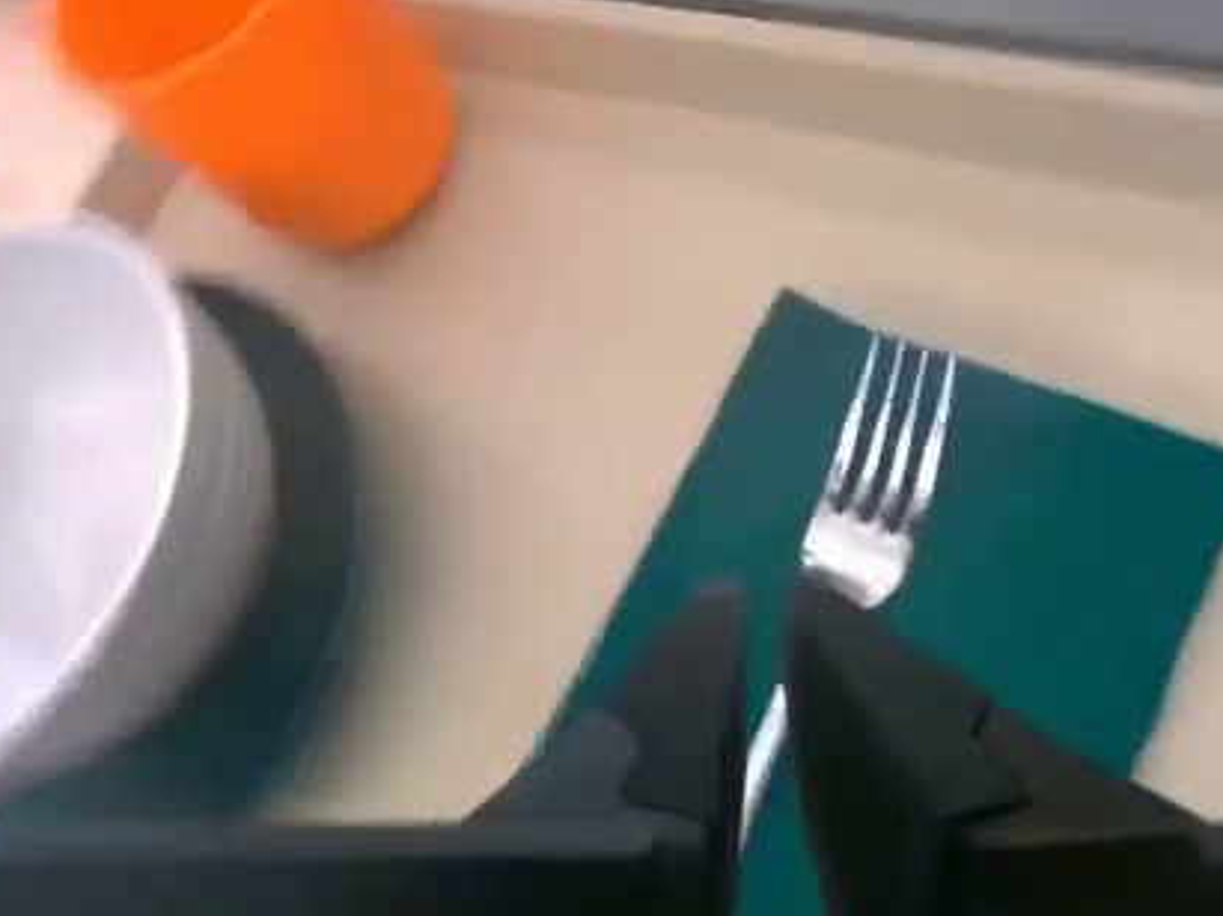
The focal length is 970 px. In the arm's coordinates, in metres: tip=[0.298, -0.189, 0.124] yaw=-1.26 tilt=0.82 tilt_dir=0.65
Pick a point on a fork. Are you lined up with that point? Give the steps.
Fork: at (870, 510)
Going straight down, the gripper lands at: (906, 761)
Gap right in the image ~ -0.003 m
Gap up in the image ~ 0.058 m
Image right, in the arm's axes = (cos(yaw), sin(yaw)) = (cos(-1.26), sin(-1.26)) = (0.306, -0.952)
Image up, in the arm's axes = (-sin(yaw), cos(yaw)) = (0.952, 0.306)
Move = gap right * image right + gap up * image up = -0.003 * (0.306, -0.952) + 0.058 * (0.952, 0.306) = (0.054, 0.021) m
Goal = tip + move = (0.298, -0.189) + (0.054, 0.021) = (0.352, -0.168) m
Distance to move = sqrt(0.054**2 + 0.021**2) = 0.058 m
Lined up (within 0.02 m)? 0.058 >= 0.02, so no
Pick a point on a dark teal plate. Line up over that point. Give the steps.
Dark teal plate: at (203, 765)
Going straight down, the gripper lands at: (906, 761)
Gap right in the image ~ -0.181 m
Gap up in the image ~ 0.002 m
Image right, in the arm's axes = (cos(yaw), sin(yaw)) = (cos(-1.26), sin(-1.26)) = (0.306, -0.952)
Image up, in the arm's axes = (-sin(yaw), cos(yaw)) = (0.952, 0.306)
Move = gap right * image right + gap up * image up = -0.181 * (0.306, -0.952) + 0.002 * (0.952, 0.306) = (-0.053, 0.173) m
Goal = tip + move = (0.298, -0.189) + (-0.053, 0.173) = (0.245, -0.016) m
Distance to move = sqrt((-0.053)**2 + 0.173**2) = 0.181 m
Lined up before moving (within 0.02 m)? 0.181 >= 0.02, so no
